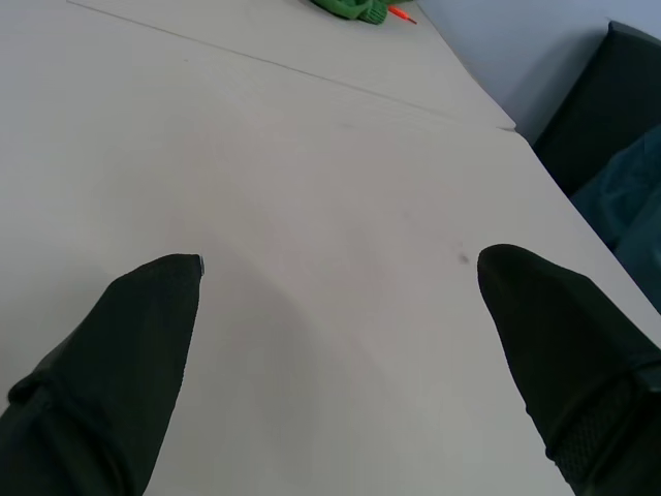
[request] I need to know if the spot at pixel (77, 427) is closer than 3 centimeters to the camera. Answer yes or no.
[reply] no
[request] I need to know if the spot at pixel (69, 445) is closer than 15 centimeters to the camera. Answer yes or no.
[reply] yes
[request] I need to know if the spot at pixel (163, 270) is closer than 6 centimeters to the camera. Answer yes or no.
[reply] no
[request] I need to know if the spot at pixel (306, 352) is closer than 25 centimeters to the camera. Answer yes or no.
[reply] yes
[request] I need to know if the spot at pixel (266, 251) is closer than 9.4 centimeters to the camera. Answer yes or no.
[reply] no
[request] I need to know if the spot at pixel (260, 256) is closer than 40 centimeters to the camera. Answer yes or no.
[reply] yes
